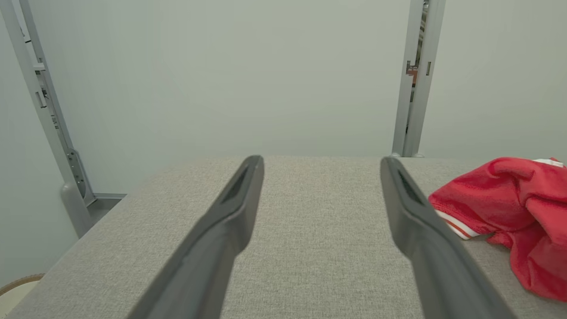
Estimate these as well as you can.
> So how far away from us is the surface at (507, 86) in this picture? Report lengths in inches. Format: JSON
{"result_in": 27.5}
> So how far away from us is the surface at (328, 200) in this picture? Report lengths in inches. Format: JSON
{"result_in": 15.5}
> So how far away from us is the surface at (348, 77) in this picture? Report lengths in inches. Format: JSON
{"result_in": 29.2}
